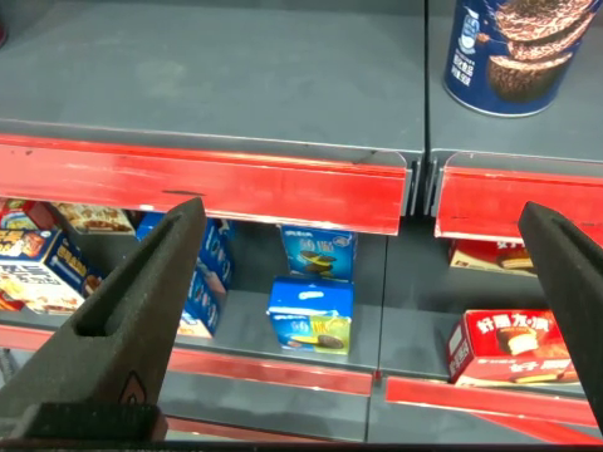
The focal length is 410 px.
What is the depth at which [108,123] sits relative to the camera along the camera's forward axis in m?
0.26

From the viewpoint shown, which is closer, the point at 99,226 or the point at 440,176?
the point at 440,176

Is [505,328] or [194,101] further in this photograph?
[505,328]

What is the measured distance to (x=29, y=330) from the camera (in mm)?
619

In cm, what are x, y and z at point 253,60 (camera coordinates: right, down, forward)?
(-3.2, -11.1, 28.0)

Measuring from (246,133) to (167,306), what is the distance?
157 millimetres

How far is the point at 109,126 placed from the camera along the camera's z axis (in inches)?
10.08

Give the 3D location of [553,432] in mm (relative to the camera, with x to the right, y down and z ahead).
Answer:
(332, 273, 513)

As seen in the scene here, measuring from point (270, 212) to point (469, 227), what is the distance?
0.12 meters

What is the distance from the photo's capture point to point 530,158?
0.665 feet

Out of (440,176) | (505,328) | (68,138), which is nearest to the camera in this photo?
(440,176)

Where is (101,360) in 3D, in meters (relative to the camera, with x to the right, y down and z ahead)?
(-0.035, 0.024, 0.075)

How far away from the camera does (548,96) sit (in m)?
0.21

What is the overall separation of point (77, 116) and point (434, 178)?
0.719ft

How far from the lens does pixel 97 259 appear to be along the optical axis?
649 mm

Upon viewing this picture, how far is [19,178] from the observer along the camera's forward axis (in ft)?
0.90

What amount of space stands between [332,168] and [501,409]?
450mm

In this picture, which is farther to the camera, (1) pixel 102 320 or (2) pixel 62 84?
(2) pixel 62 84

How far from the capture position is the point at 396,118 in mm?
233

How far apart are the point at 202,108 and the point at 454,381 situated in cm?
44.5

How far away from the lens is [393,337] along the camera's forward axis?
0.56 m

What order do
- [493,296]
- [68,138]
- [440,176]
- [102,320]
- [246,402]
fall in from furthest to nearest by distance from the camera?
1. [246,402]
2. [493,296]
3. [68,138]
4. [440,176]
5. [102,320]

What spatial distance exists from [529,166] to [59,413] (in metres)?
0.21
